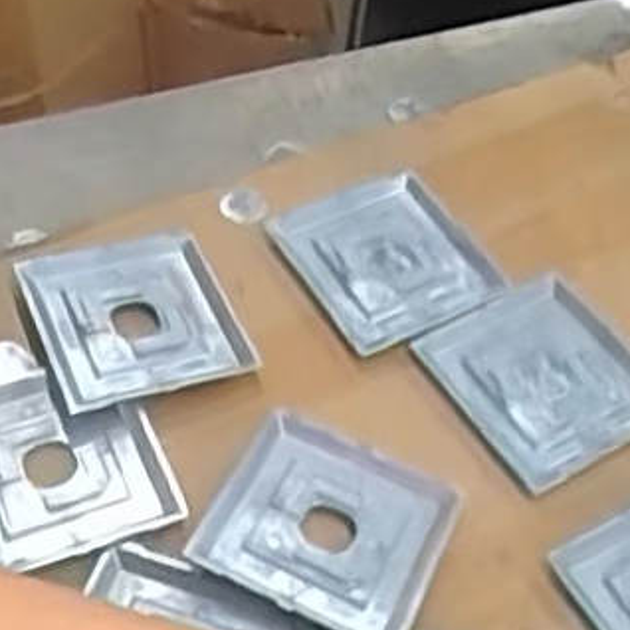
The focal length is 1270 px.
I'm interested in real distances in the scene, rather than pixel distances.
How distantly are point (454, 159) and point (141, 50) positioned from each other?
11.27 inches

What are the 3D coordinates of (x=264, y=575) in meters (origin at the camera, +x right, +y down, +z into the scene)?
(-0.020, 0.102, 0.509)

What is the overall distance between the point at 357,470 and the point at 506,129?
240 millimetres

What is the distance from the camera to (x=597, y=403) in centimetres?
58.9

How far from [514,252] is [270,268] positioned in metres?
0.122

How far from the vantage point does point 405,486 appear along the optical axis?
54.5cm

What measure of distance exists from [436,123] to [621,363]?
0.563 feet

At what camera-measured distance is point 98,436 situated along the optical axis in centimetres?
54.2

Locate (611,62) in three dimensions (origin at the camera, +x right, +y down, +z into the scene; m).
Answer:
(0.169, -0.145, 0.733)

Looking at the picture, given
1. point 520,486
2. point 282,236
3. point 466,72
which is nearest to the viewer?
point 520,486

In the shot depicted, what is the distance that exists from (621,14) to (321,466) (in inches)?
14.51

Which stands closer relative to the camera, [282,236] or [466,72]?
[282,236]

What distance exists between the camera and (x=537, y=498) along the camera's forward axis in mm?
557

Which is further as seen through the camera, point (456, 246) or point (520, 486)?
point (456, 246)

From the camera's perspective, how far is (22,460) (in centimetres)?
53.4

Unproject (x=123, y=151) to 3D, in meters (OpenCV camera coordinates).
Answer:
(-0.101, -0.087, 0.665)

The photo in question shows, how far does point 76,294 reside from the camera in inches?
22.97

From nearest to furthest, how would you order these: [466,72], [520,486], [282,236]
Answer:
[520,486]
[282,236]
[466,72]

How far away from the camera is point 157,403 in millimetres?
554

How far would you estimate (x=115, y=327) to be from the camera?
22.68 inches

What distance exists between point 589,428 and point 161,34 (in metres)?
0.434

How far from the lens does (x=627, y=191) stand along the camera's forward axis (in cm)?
67.1
